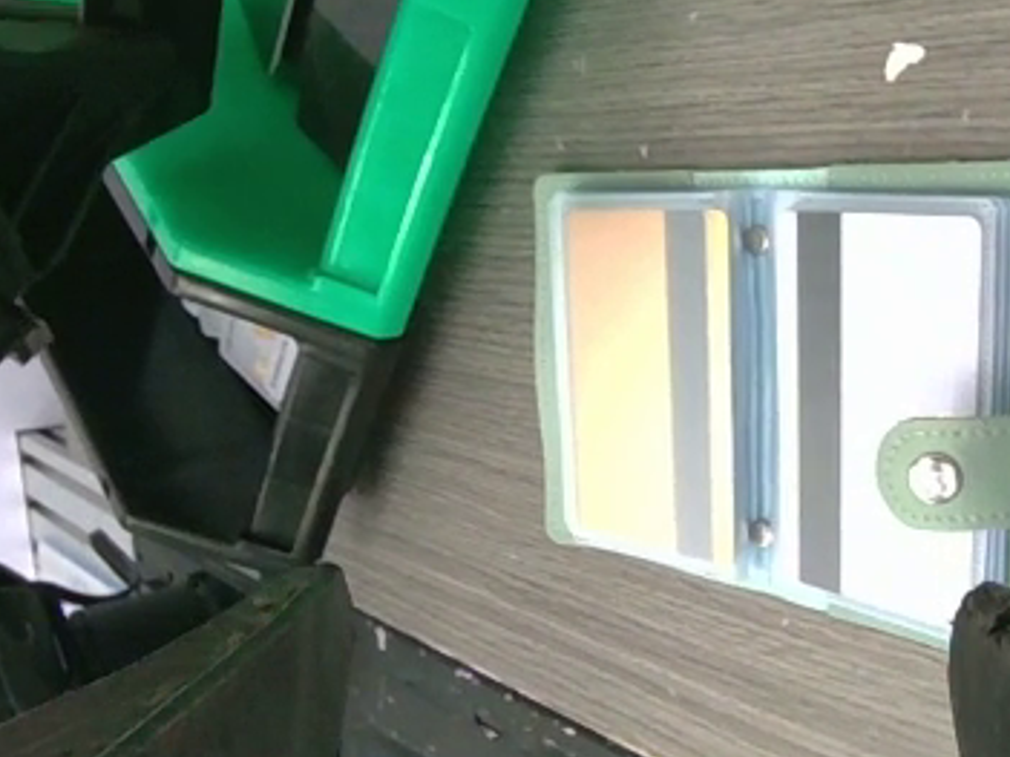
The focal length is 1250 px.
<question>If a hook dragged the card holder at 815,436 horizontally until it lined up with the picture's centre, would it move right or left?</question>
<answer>left</answer>
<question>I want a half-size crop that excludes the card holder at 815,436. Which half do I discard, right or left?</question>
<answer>right</answer>
